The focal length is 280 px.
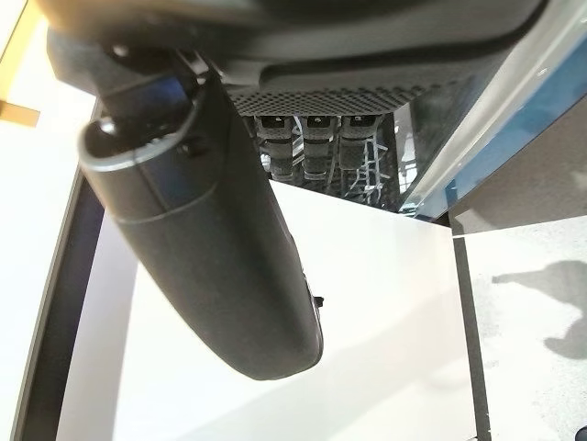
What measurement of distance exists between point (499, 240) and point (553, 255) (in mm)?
111

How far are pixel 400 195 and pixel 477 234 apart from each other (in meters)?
0.360

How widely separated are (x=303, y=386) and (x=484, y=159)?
1.248 feet

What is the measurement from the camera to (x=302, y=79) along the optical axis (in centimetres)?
6.1

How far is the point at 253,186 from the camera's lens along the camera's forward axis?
61mm

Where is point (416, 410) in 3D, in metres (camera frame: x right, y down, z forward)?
(0.218, 0.318, 0.491)

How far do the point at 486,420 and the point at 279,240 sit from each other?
2.688 feet

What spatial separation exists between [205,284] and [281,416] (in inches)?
13.80

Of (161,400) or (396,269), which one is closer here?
(161,400)

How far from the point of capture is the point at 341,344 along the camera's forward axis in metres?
0.430

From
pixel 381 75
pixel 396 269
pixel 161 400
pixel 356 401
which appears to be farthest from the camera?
pixel 396 269

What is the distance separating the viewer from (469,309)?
0.700 meters

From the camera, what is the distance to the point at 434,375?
0.548 m

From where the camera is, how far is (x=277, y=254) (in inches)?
2.80

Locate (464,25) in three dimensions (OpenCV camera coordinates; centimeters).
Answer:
(2.9, -3.4, 4.6)

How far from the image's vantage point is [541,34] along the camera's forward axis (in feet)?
0.735

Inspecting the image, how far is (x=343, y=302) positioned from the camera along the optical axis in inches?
17.98

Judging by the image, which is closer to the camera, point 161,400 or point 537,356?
point 161,400

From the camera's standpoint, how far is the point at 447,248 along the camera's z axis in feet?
2.401

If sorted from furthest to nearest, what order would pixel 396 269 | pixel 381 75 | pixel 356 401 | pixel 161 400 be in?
pixel 396 269 > pixel 356 401 > pixel 161 400 > pixel 381 75

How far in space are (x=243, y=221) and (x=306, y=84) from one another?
35 millimetres

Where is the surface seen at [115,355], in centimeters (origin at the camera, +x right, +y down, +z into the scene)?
(-16.4, 11.5, 25.6)

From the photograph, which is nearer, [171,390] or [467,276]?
[171,390]
